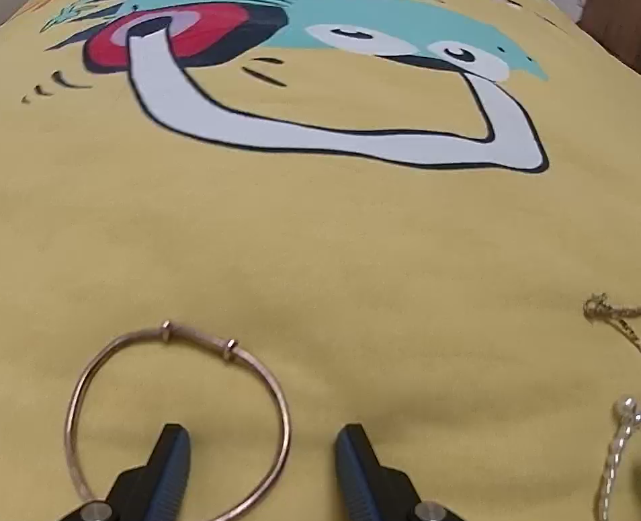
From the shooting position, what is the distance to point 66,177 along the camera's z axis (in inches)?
6.91

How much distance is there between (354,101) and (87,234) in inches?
6.28

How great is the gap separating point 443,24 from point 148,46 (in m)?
0.313

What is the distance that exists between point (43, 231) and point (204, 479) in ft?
0.424

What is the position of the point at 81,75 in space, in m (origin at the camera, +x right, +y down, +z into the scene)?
(-0.176, -0.153, 0.260)

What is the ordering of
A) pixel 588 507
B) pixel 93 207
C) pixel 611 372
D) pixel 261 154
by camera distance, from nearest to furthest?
pixel 588 507 → pixel 611 372 → pixel 93 207 → pixel 261 154

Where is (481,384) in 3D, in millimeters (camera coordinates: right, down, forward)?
(53, 38, 122)

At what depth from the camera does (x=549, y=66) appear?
0.379m

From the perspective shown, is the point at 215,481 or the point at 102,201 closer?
the point at 215,481

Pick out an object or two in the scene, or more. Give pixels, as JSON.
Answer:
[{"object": "thin rose-gold bangle", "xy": [279, 404]}]

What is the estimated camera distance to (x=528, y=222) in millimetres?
176

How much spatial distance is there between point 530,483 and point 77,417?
5.64 inches

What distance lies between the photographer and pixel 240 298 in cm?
13.6

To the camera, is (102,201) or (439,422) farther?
(102,201)

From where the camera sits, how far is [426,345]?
0.427ft

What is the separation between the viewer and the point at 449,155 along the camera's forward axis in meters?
0.200

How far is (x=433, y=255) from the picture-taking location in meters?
0.155

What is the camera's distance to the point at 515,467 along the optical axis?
4.16 inches
